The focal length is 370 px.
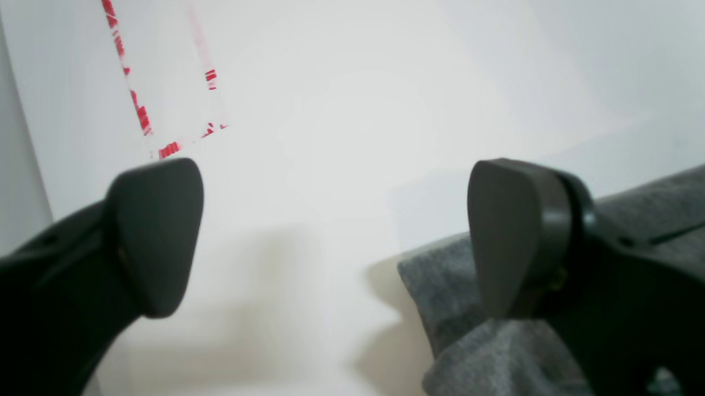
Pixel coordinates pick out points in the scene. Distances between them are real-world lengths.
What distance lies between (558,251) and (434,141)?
146 millimetres

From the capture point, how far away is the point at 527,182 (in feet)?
0.240

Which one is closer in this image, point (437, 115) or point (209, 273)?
point (437, 115)

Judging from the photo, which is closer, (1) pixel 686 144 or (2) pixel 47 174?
(1) pixel 686 144

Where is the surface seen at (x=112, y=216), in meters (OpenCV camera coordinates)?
(-0.046, 0.004, 0.071)

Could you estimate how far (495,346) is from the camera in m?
0.183

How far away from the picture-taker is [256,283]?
264 millimetres

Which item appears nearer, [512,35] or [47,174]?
[512,35]

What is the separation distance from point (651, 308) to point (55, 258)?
96mm

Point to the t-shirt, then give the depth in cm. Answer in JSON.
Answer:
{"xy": [503, 365], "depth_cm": 18.2}

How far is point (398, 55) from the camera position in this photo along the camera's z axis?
21.5cm

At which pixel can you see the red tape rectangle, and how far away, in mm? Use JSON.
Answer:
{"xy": [163, 66], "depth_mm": 291}

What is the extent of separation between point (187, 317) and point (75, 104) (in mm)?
224

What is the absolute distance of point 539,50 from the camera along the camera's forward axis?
0.187m

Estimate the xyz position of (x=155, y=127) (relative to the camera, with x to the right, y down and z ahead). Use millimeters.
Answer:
(-160, -57, 298)

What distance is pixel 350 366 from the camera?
0.773 ft

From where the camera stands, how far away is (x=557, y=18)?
0.603 feet

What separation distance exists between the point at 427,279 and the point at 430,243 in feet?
0.066

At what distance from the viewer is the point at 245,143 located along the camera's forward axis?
26.2cm
